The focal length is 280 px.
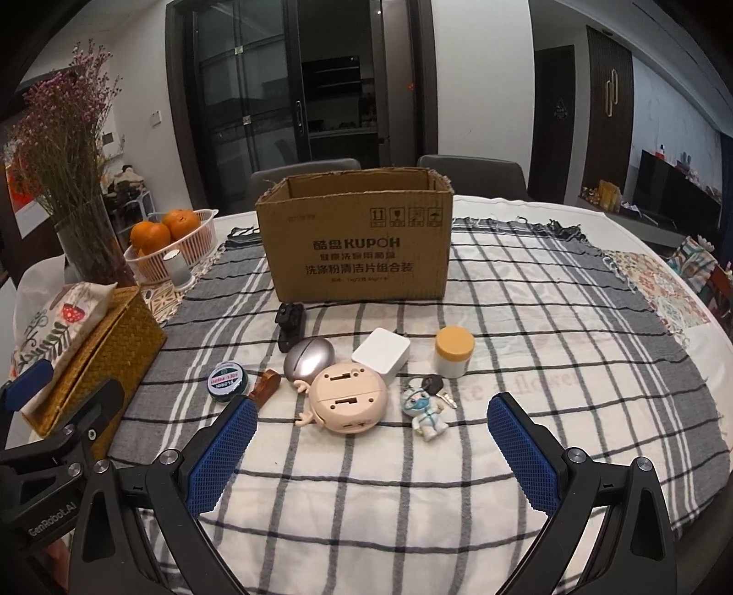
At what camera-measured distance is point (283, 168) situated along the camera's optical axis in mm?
738

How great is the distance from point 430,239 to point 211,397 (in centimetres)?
31.1

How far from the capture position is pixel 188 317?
384 millimetres

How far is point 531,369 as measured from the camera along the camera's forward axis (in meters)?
0.275

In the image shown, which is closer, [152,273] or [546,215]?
[152,273]

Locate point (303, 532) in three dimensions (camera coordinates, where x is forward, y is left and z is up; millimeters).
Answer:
(168, 53, -171)

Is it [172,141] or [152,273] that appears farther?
[172,141]

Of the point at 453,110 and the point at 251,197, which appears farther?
the point at 453,110

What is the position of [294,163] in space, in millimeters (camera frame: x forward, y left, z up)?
(1481, 459, 917)

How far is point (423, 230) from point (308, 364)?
19.3 cm

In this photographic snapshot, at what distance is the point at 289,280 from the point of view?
1.177ft

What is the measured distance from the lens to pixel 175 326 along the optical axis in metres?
0.369

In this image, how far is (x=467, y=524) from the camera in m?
0.166

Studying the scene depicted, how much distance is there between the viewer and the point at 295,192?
0.414m

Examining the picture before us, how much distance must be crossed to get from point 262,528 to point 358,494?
87 mm

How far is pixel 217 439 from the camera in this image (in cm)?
7.5

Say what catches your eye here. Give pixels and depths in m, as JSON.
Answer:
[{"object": "beige round toy", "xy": [348, 398], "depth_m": 0.231}, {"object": "white square box", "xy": [381, 355], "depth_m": 0.281}, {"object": "silver egg-shaped case", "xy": [308, 359], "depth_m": 0.273}, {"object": "yellow-lidded jar", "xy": [454, 350], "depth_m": 0.258}, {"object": "round tin", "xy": [228, 380], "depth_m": 0.268}, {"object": "figurine", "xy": [424, 408], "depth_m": 0.232}]

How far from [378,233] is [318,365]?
161mm
